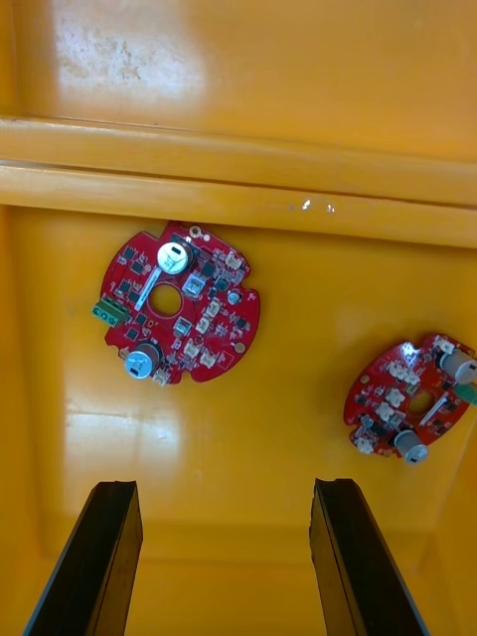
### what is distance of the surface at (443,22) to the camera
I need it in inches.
7.3 in.

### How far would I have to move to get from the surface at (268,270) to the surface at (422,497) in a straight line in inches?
8.4 in.

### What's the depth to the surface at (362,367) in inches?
9.8 in.

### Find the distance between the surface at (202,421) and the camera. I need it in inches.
10.2 in.

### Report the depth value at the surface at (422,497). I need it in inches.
11.4 in.

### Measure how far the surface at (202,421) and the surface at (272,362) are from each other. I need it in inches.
2.5 in.

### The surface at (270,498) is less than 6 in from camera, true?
No.

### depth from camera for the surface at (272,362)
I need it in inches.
9.6 in.

